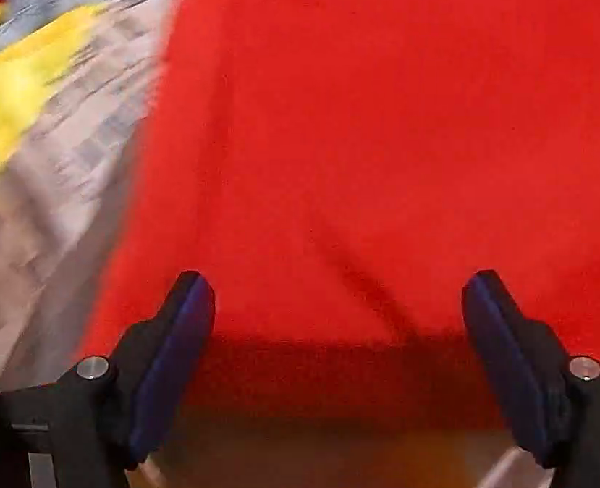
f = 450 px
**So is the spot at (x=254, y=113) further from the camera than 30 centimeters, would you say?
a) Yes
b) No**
b)

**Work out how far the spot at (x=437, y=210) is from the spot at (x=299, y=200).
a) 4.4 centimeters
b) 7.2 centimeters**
a)

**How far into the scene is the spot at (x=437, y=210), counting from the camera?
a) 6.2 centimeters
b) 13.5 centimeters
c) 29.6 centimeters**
b)

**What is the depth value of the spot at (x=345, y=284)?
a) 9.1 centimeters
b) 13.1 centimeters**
b)

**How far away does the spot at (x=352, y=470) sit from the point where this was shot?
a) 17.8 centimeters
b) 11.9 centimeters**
b)

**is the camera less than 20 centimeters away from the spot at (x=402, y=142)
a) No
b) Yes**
b)

